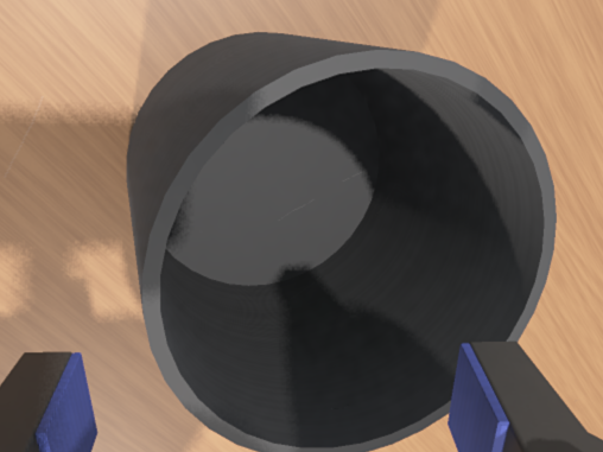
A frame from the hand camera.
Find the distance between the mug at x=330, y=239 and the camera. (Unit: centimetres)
19.4cm
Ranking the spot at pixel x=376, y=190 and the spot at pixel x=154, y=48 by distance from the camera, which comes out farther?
The spot at pixel x=376, y=190
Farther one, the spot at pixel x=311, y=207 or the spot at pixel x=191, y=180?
The spot at pixel x=311, y=207
